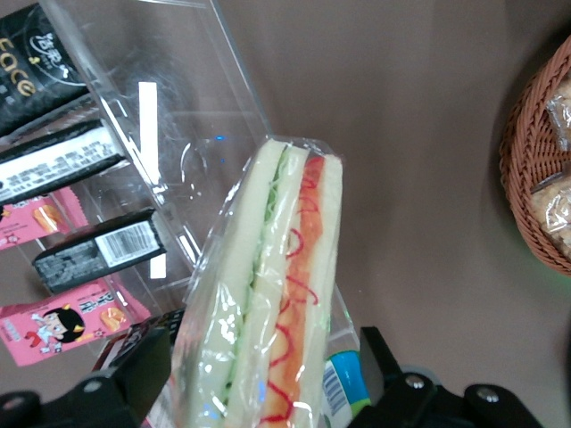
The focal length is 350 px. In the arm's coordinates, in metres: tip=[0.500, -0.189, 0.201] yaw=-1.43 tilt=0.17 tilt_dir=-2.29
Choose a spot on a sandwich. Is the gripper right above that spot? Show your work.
Sandwich: pixel (272, 312)
Spot straight below the gripper: (267, 332)
Offset right in the picture ≈ 0.002 m
Offset up in the picture ≈ 0.019 m
Picture right, in the arm's axes = (cos(yaw), sin(yaw)) = (cos(-1.43), sin(-1.43)) = (0.140, -0.990)
Picture up, in the arm's axes = (-sin(yaw), cos(yaw)) = (0.990, 0.140)
Move = offset right * picture right + offset up * picture up = 0.002 * (0.140, -0.990) + 0.019 * (0.990, 0.140) = (0.019, 0.001) m
New position = tip + move = (0.500, -0.189) + (0.019, 0.001) = (0.519, -0.188) m
Distance to move = sqrt(0.019^2 + 0.001^2) = 0.019 m
Lined up (within 0.02 m)? 0.019 < 0.02, so yes
